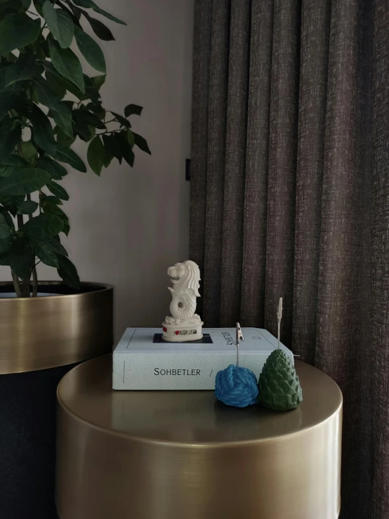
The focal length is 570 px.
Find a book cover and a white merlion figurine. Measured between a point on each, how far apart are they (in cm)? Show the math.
Book cover: at (187, 357), depth ≈ 70.7 cm
White merlion figurine: at (183, 304), depth ≈ 80.3 cm
Difference in the image plane ≈ 5.8 cm
Depth difference = 80.3 − 70.7 = 9.6 cm
Straight-line distance = √(difference in the image plane² + depth difference²) = √(5.8² + 9.6²) = 11.2 cm
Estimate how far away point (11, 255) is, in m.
0.737
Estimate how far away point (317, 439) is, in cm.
61.5
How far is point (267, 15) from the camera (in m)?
0.954
